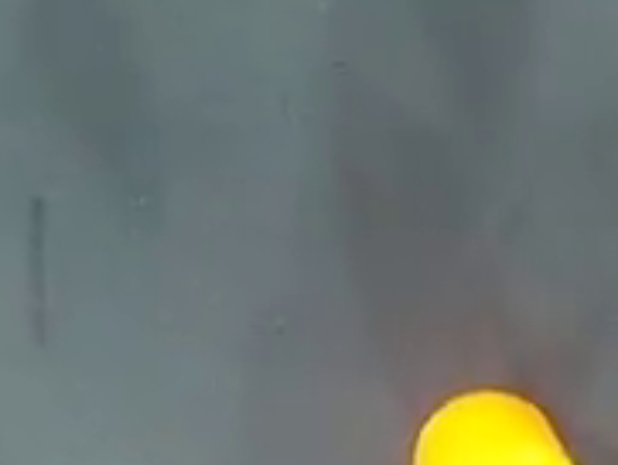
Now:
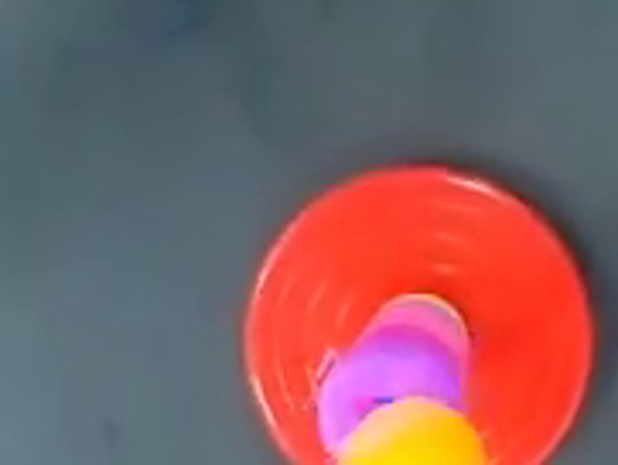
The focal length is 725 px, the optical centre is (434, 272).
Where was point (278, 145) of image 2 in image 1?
out of view
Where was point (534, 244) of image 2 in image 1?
out of view
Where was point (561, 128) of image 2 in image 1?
out of view
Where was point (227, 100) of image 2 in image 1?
out of view
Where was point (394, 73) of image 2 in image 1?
out of view
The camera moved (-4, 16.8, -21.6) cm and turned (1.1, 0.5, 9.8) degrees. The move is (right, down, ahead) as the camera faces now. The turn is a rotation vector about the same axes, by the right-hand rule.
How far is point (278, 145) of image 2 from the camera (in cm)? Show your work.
Same point in image 1: out of view, so can't triangulate
Depth ≈ 36.7 cm
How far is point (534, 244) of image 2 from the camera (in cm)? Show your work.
Same point in image 1: out of view, so can't triangulate
Depth ≈ 34.2 cm
